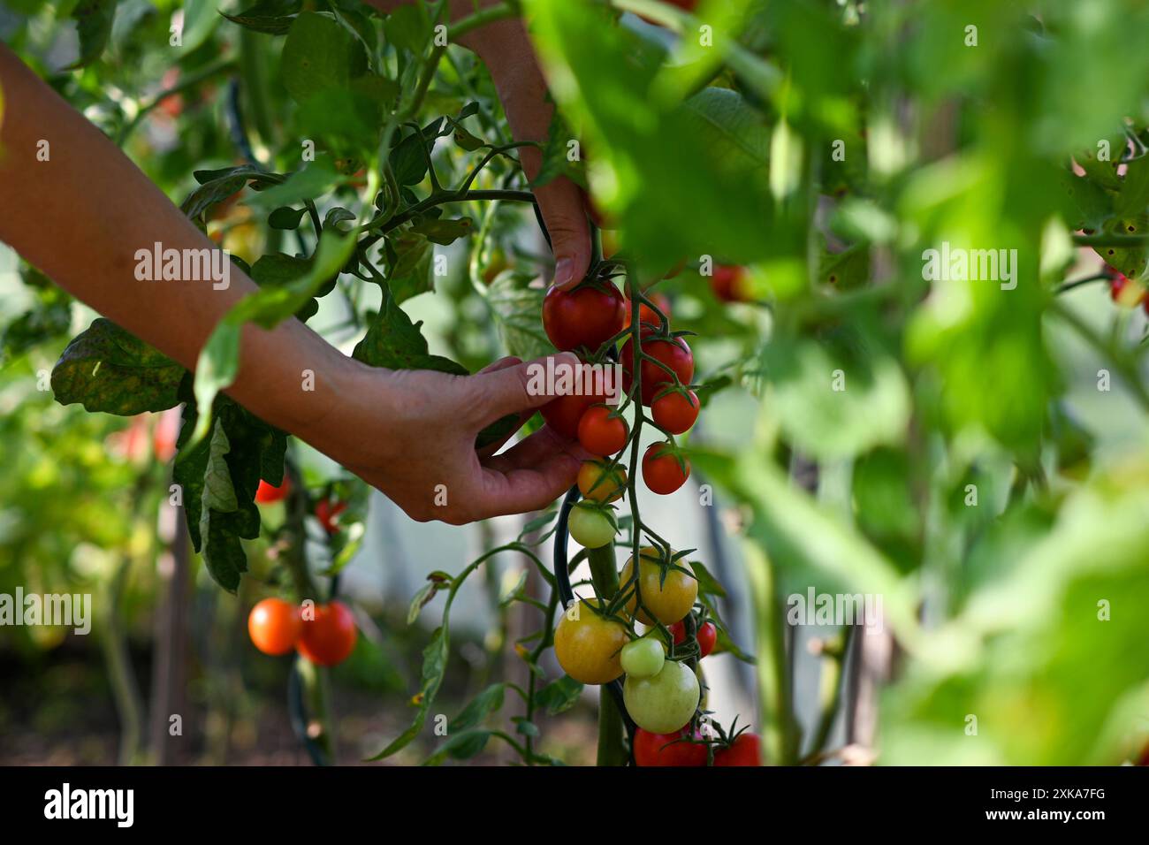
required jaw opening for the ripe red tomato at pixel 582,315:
4 centimetres
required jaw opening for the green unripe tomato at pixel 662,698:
3 centimetres
